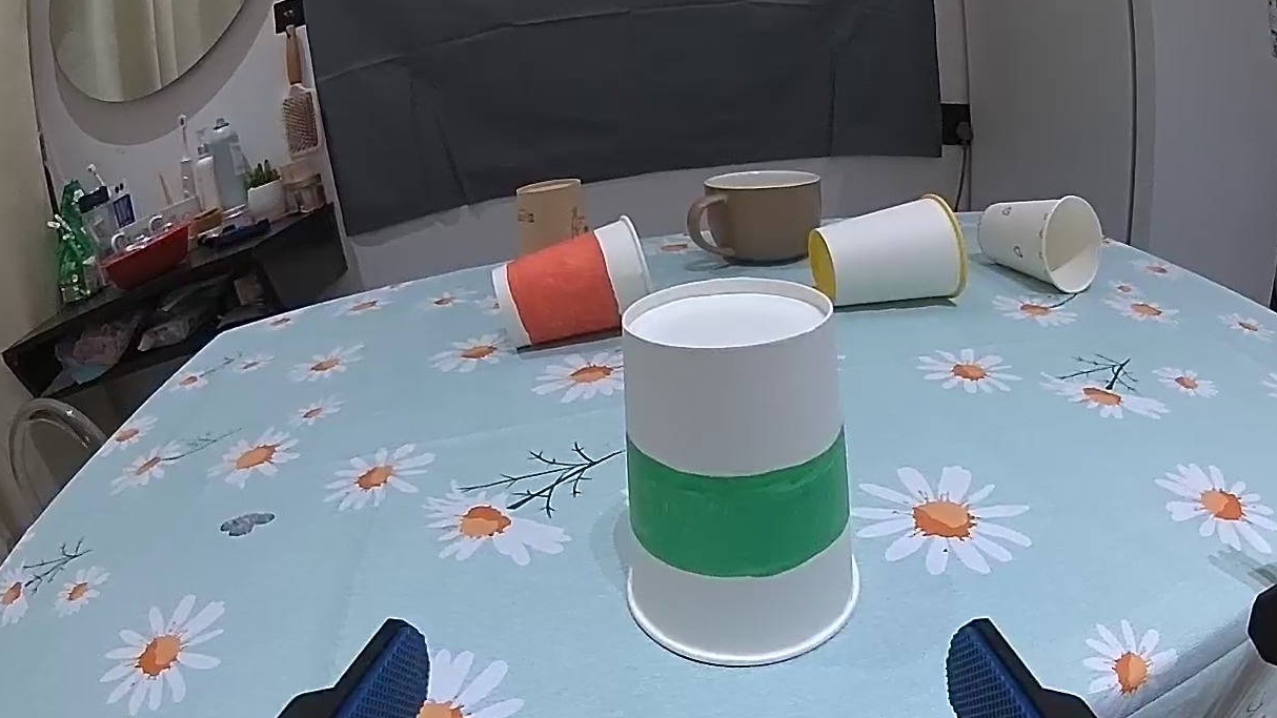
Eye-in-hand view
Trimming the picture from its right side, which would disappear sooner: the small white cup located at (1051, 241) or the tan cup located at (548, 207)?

the small white cup

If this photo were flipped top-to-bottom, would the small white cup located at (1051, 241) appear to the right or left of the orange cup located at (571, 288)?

right

